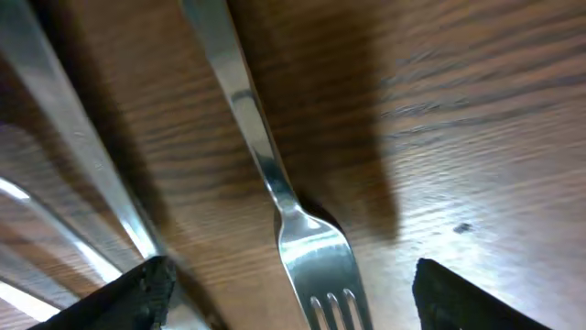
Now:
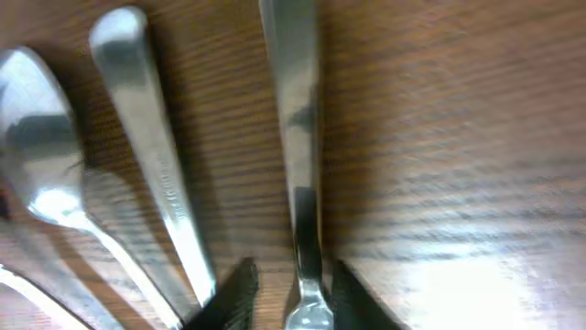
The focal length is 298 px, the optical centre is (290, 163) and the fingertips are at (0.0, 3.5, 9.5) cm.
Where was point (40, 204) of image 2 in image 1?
out of view
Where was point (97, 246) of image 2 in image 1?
[12, 206]
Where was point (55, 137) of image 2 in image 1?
out of view
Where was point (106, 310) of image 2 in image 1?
[39, 270]
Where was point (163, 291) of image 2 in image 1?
[91, 240]
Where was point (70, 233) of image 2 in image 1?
out of view
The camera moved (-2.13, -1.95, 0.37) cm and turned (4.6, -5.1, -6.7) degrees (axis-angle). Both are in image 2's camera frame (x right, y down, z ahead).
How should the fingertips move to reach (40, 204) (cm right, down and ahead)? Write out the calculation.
Match in image 1: out of view, so can't triangulate
Estimated depth: about 10.6 cm
Right of the camera = (x - centre x) * depth / focal length = (40 - 290) * 10.6 / 298 = -8.9 cm
Down from the camera = (y - centre y) * depth / focal length = (204 - 163) * 10.6 / 298 = 1.5 cm
Offset = (right, down, depth) - fingertips = (-8.9, 1.5, 10.6) - (0.0, 3.5, 9.5) = (-8.9, -2.0, 1.1) cm
Would closing now pinch that exact spot? no
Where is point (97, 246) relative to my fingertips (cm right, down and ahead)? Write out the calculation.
Match in image 1: (12, 206)
Lens distortion: small
Corrected for the turn = (12, 206) rotated by (-4.6, 5.1, 6.7) degrees = (51, 197)
Parallax in y = 197 - 246 = -49 px
Pixels from centre = 197 - 163 = 34 px
Depth = (focal length * move down - pixels from centre * move ahead) / parallax = (298 * (-1.95) - 34 * 0.37) / (-49) = (-581.1 - 12.58) / (-49) = -593.68 / (-49) = 12.1 cm
Right of the camera = (x - centre x) * depth / focal length = (97 - 290) * 12.1 / 298 = -7.8 cm
Down from the camera = (y - centre y) * depth / focal length = (246 - 163) * 12.1 / 298 = 3.4 cm
Offset = (right, down, depth) - fingertips = (-7.8, 3.4, 12.1) - (0.0, 3.5, 9.5) = (-7.8, -0.1, 2.6) cm
Would closing now pinch that exact spot? no
